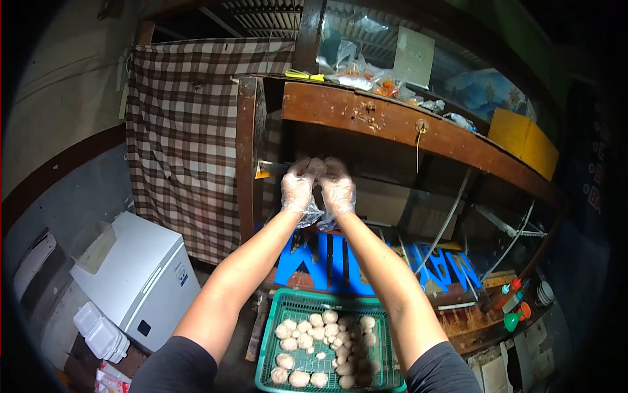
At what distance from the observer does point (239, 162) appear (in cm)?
34.6

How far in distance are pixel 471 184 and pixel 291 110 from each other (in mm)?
860

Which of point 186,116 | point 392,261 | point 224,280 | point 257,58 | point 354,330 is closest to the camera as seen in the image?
point 224,280

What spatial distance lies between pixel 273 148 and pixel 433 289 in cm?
78.4

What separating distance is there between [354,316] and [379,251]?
1.172ft

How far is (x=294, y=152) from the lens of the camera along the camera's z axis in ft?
2.28

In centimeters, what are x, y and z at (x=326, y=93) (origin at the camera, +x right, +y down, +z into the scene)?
(3.0, -16.3, 30.1)

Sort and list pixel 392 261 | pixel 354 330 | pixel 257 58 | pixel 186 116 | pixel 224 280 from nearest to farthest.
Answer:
pixel 224 280 < pixel 392 261 < pixel 354 330 < pixel 257 58 < pixel 186 116

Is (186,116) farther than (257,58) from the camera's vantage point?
Yes

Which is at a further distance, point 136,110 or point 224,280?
point 136,110

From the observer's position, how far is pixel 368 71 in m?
0.51

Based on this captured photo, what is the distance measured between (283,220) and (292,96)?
0.23 meters

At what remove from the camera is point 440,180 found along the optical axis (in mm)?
695

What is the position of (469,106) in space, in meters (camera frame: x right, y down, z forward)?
(1.874, -1.020, 1.621)

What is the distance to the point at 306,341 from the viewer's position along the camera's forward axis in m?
0.45

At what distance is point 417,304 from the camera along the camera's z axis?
0.810 ft

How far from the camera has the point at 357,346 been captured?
0.46m

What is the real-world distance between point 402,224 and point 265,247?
2.205ft

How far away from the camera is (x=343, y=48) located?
44.5cm

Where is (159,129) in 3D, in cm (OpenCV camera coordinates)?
(-67.7, -29.4, 70.1)

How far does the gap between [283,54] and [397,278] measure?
28.85 inches

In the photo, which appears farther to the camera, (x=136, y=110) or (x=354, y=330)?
(x=136, y=110)

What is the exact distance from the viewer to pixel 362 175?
0.71 metres
